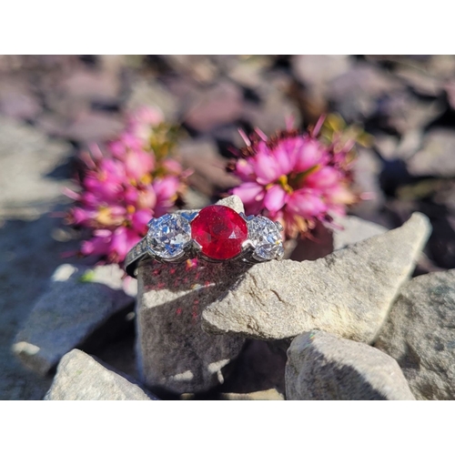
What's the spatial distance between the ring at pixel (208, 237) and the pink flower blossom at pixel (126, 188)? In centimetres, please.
2 centimetres
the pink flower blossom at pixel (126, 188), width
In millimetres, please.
14 millimetres
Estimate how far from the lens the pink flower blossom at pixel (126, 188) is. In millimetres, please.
117 millimetres
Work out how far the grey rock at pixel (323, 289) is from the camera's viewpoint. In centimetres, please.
10 centimetres
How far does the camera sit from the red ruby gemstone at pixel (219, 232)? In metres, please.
0.10 metres
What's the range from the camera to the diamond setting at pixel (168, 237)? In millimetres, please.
102 millimetres
